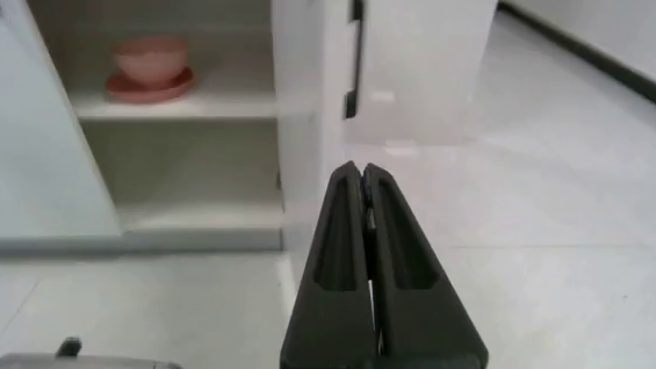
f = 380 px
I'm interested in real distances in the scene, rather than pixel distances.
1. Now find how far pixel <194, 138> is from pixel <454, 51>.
34.4 inches
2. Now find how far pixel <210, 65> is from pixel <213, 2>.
10.7 inches
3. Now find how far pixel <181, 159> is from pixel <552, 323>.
39.7 inches
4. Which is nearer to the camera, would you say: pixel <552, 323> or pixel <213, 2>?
pixel <552, 323>
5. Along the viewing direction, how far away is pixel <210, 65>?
34.4 inches
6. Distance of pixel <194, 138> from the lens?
43.2 inches
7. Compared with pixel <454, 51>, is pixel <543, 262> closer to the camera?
yes
